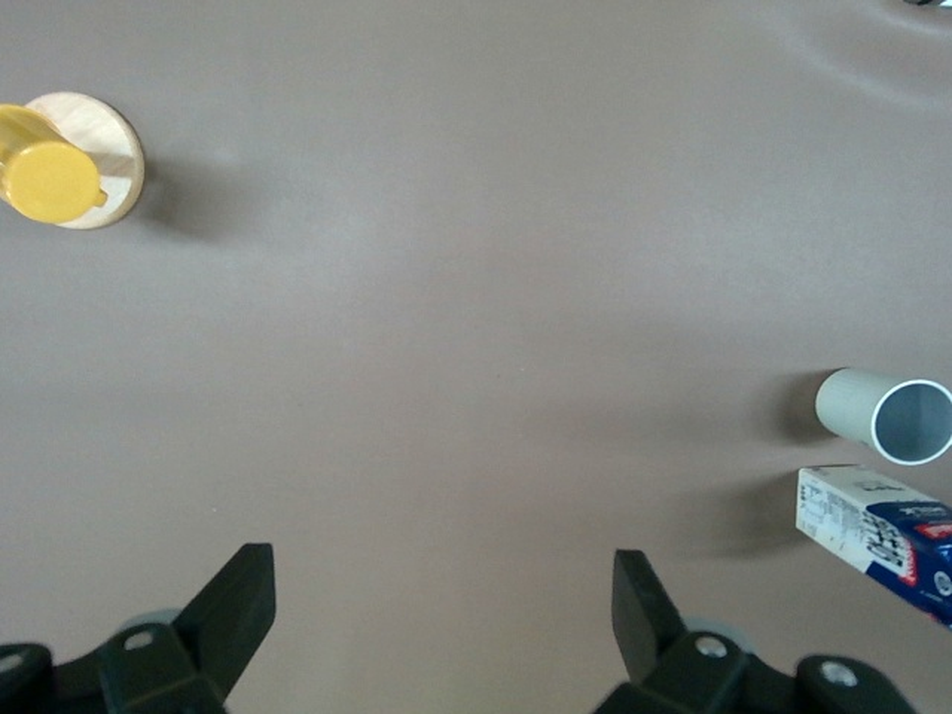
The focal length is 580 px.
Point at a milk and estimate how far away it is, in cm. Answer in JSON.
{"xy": [878, 537], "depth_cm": 52.0}
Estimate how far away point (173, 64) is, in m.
0.565
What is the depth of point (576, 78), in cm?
57.7
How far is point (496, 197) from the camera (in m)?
0.592
